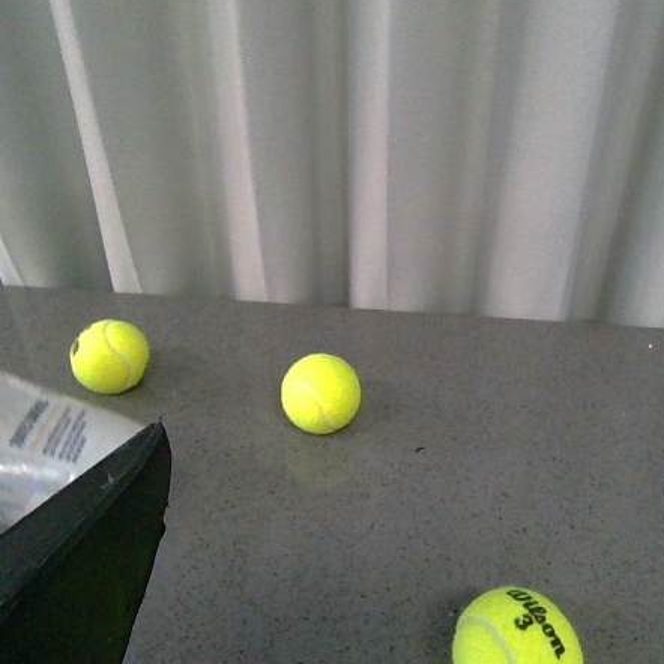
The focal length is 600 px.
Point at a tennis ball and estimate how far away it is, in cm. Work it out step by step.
Location: (108, 352)
Opposite edges: (69, 356), (147, 356)
Apparent span = 147 - 69 = 78 px
Actual span ≈ 6.8 cm
Depth = focal length × actual span / apparent span = 600 × 6.8 / 78 = 52.3 cm
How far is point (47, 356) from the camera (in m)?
0.627
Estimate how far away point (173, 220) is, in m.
0.719
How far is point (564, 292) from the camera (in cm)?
69.5
